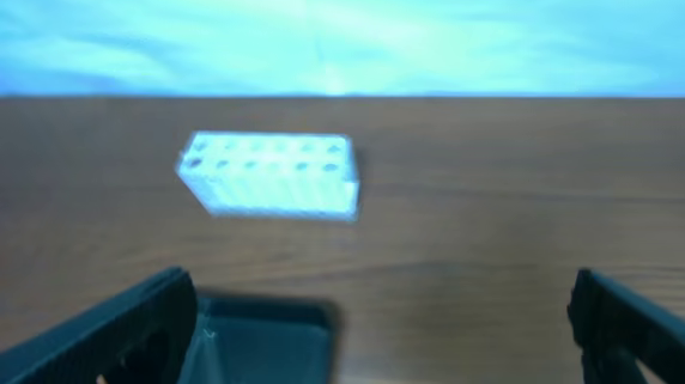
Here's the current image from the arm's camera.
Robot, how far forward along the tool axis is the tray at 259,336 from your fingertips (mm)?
189 millimeters

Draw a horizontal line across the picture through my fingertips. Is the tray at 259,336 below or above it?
below

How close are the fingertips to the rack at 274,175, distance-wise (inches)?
13.5 inches

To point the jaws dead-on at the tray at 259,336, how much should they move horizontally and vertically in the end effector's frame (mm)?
left 125 millimeters, then down 255 millimeters

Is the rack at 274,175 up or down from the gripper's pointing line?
down

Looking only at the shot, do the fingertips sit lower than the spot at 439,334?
no

